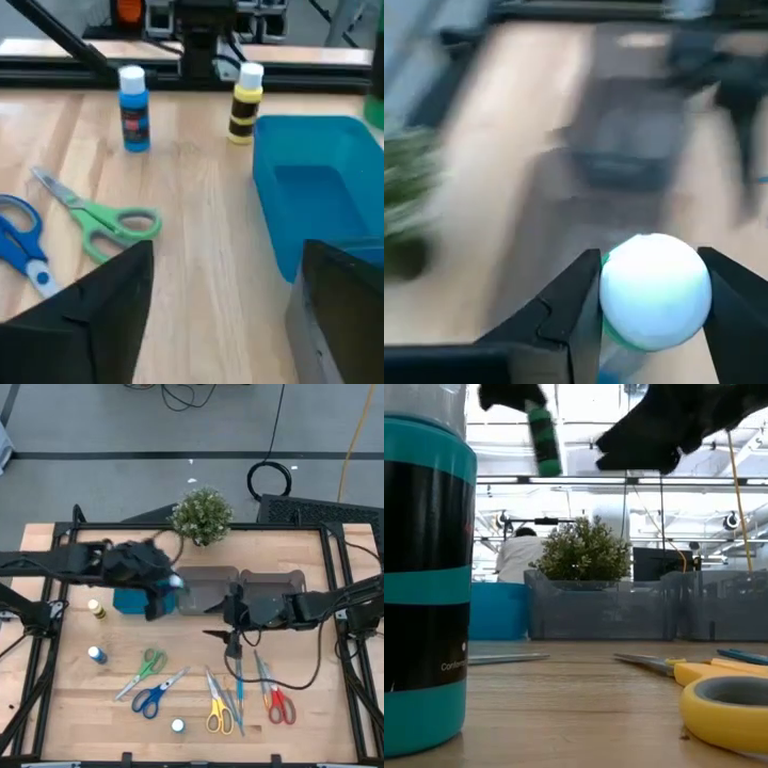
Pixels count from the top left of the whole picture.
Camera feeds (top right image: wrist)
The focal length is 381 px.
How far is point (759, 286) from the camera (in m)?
0.079
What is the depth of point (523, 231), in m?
0.429
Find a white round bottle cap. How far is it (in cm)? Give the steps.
Position in the image: (657, 290)
Edge pixels: (655, 233), (655, 350)
Span in the image = 350 - 233 = 117 px
Actual span ~ 2.8 cm
Distance from the camera = focal length * actual span / span in the image = 381 * 2.8 / 117 = 9.1 cm
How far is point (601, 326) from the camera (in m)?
0.093
